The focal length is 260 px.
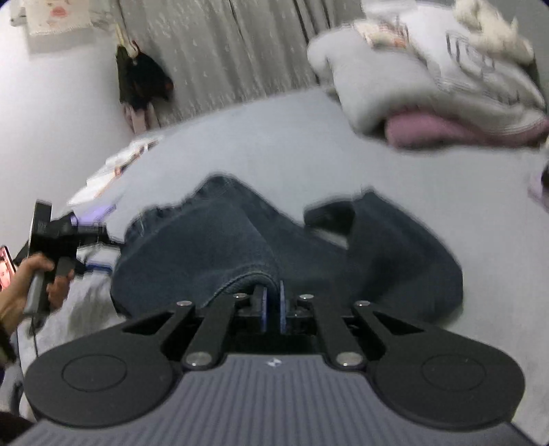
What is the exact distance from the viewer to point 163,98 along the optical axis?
2.355 metres

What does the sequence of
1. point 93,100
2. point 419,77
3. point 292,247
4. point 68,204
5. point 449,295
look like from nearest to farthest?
point 449,295 < point 292,247 < point 419,77 < point 68,204 < point 93,100

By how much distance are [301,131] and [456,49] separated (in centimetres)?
52.3

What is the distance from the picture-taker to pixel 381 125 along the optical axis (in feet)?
1.867

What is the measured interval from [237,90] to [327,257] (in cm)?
244.6

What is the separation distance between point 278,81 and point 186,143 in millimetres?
1599

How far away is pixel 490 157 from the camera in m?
0.393

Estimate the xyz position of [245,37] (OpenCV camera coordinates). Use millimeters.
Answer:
(-291, -1744, 1906)

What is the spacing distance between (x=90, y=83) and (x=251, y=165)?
95.25 inches

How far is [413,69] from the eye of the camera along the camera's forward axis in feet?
1.454

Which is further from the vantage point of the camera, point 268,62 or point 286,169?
point 268,62

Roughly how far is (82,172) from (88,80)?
95.7cm

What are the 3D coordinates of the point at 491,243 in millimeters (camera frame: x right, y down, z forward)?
(288, 25, 253)

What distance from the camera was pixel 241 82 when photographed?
2.203 meters

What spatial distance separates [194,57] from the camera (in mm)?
2070

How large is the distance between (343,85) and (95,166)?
229.0cm

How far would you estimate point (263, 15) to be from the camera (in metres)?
1.759

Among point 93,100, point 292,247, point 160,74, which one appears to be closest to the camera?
point 292,247

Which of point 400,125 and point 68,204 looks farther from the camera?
point 68,204

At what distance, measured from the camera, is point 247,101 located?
7.581 feet

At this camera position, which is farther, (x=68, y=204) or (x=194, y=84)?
(x=194, y=84)

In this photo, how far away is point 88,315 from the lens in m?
0.346

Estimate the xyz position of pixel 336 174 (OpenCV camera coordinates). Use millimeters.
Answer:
(117, -100, 489)
